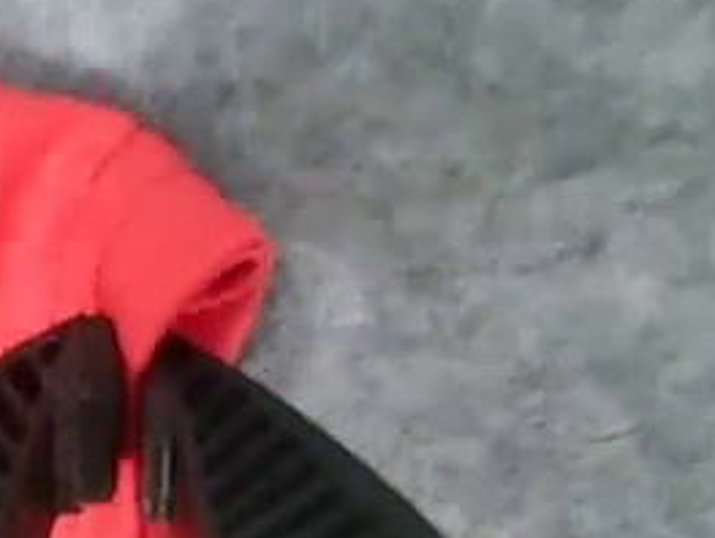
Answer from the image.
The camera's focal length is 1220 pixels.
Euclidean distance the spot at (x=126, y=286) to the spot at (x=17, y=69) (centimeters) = 2.6
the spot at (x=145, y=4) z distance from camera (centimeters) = 12.2
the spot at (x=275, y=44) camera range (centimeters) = 12.5
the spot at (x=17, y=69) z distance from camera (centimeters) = 12.4
